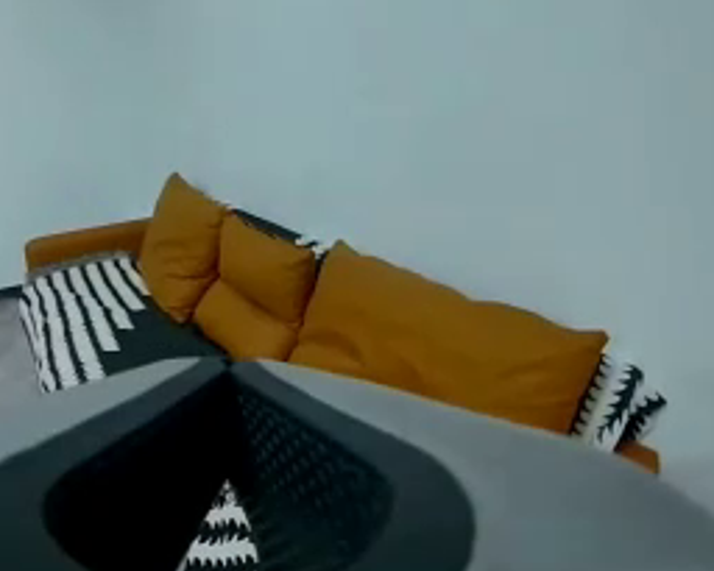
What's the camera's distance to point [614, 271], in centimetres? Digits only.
62.9

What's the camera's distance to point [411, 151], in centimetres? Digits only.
80.7

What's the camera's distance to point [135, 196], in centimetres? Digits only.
191.0

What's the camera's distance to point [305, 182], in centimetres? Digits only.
103.9

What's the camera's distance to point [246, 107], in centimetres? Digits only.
111.7

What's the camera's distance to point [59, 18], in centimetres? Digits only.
140.9

